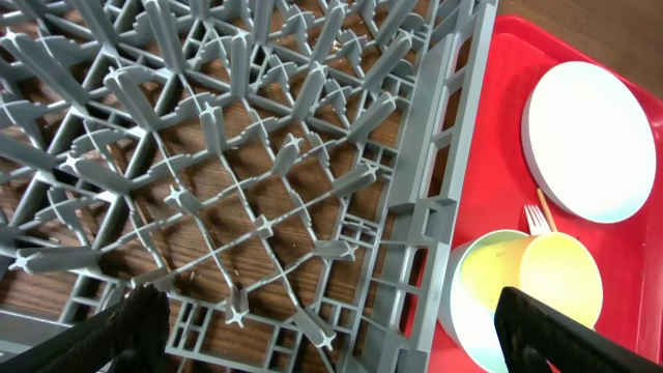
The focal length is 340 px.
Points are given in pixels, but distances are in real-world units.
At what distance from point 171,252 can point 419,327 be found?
18.7cm

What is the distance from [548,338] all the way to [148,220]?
0.862 feet

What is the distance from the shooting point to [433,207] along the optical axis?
0.778ft

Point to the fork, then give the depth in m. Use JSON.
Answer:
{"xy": [536, 220], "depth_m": 0.348}

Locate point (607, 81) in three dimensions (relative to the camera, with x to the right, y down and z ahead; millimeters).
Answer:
(322, -124, 389)

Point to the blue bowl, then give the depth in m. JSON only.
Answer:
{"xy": [474, 305], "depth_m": 0.283}

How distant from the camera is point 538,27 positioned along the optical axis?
1.255 ft

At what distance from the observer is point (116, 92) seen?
19.4 cm

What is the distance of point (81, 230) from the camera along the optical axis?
0.230 metres

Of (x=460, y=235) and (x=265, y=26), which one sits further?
(x=460, y=235)

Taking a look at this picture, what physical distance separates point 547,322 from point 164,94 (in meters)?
0.278

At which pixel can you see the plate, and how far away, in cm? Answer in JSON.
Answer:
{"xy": [591, 140], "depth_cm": 38.7}

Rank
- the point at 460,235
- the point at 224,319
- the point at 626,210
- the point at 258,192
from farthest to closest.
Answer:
the point at 626,210 > the point at 460,235 > the point at 258,192 > the point at 224,319

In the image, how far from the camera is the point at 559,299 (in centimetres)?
24.4

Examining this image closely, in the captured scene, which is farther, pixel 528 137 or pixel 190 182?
pixel 528 137

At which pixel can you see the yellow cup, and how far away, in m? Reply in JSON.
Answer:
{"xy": [559, 280], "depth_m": 0.247}

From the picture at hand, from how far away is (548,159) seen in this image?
0.367 m

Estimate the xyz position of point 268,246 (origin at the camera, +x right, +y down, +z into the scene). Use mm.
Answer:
(-50, 47, 267)

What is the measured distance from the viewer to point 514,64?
38.3 centimetres

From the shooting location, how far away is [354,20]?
1.080 ft

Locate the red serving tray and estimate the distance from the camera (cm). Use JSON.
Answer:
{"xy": [497, 135], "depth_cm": 35.9}

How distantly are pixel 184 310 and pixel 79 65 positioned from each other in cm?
20.5
